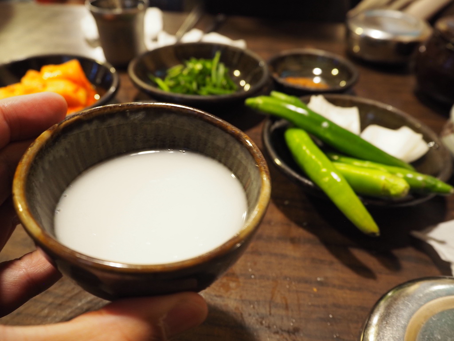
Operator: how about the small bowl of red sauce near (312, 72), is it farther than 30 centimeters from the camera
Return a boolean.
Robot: True
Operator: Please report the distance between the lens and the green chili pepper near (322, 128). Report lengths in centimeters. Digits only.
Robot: 30.9
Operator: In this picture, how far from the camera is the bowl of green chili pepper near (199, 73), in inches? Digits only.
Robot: 15.1
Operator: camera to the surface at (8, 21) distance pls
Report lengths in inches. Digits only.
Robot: 19.4
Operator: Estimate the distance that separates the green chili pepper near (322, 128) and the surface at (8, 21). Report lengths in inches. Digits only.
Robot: 15.2
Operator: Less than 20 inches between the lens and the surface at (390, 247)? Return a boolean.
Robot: True
